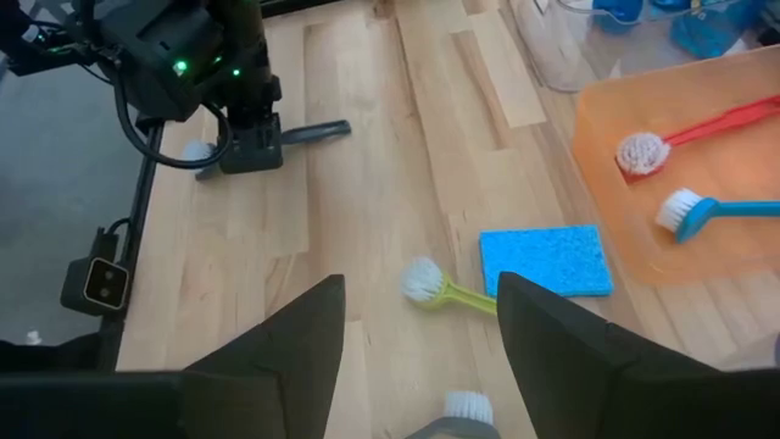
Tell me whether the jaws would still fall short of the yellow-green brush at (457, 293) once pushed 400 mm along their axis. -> No.
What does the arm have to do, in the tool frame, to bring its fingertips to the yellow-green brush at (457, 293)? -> It's 0.049 m right, 0.117 m down and 0.196 m forward.
